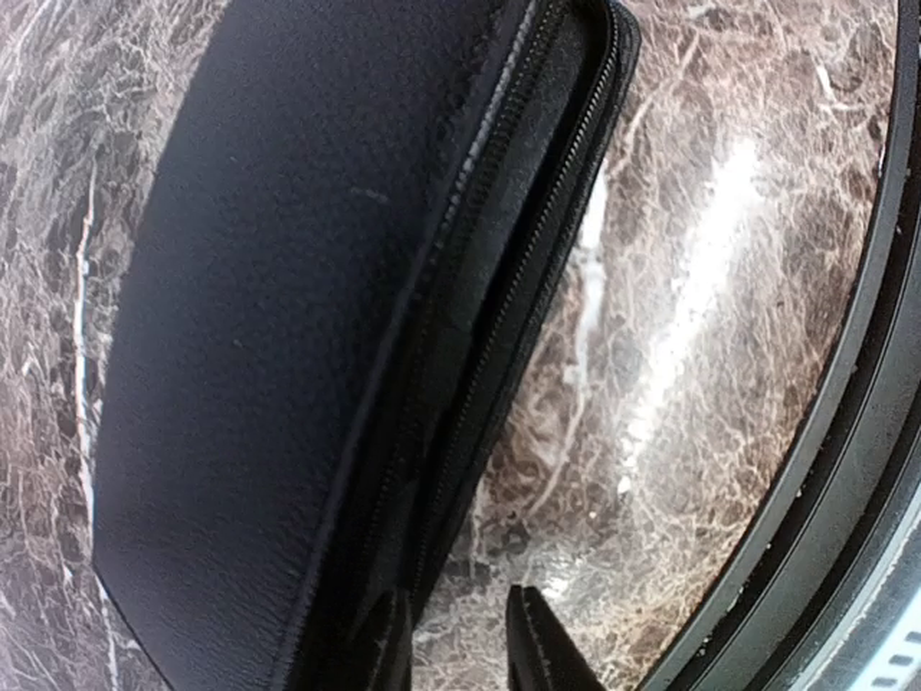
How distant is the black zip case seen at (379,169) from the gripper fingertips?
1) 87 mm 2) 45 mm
1
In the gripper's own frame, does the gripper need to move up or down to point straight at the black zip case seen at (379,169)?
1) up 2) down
1
